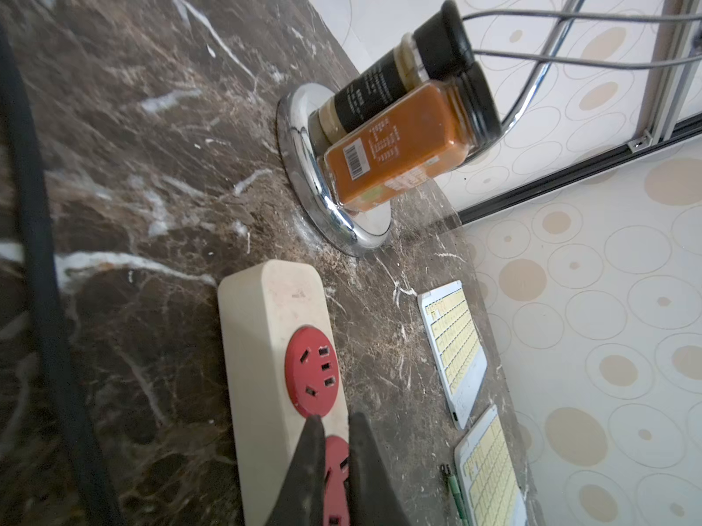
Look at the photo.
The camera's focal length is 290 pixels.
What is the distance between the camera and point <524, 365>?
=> I'd estimate 74.4 centimeters.
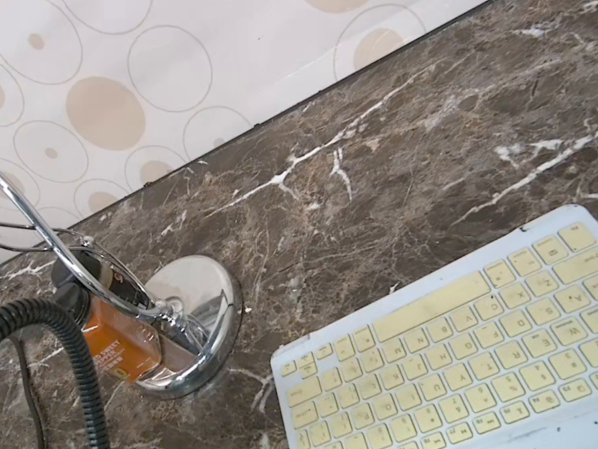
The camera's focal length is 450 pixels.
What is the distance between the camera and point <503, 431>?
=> I'd estimate 27.8 centimeters.
